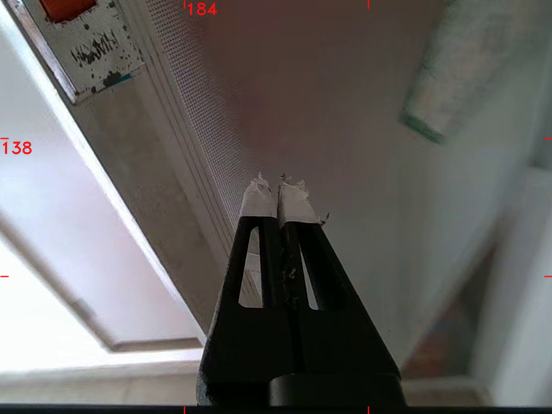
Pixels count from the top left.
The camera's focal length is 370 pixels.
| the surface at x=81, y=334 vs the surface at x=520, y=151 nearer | The surface at x=520, y=151. |
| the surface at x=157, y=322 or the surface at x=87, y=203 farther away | The surface at x=157, y=322. |
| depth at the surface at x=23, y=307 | 1.25 metres. |
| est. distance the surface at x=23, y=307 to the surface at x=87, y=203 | 0.60 metres. |
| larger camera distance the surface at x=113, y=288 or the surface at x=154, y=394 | The surface at x=154, y=394. |
